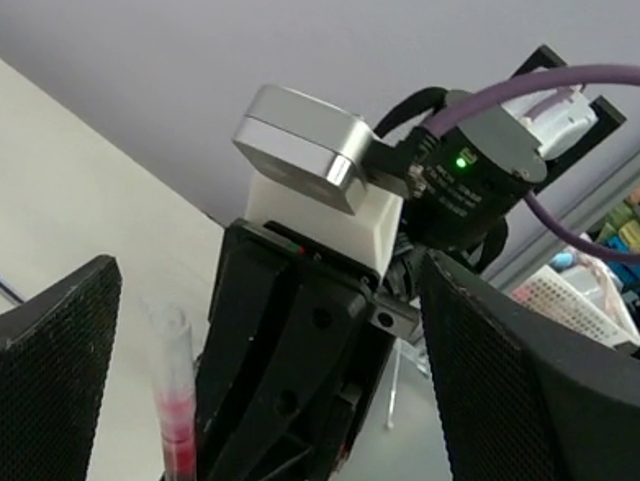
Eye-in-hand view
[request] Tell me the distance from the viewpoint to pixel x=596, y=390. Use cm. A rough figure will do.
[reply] 8 cm.
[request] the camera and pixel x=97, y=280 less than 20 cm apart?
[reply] Yes.
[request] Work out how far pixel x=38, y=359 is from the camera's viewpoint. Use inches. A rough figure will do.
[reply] 4 in.
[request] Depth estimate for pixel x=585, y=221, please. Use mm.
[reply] 866 mm.
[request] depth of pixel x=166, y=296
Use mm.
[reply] 690 mm.
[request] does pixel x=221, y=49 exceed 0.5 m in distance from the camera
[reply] Yes.
